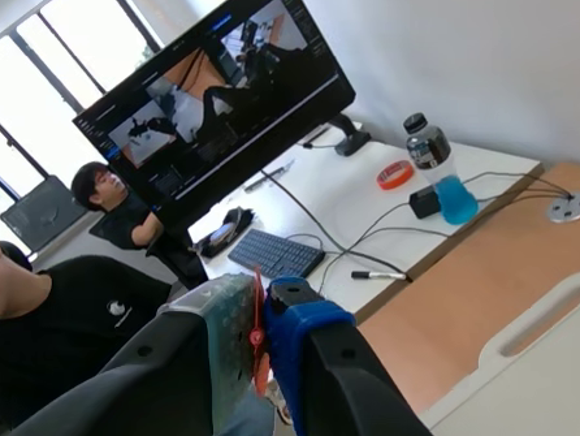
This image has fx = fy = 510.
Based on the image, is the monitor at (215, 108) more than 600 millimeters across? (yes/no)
no
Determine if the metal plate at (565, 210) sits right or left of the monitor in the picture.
right
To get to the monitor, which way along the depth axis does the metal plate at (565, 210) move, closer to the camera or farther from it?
farther
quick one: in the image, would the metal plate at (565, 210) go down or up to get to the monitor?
up
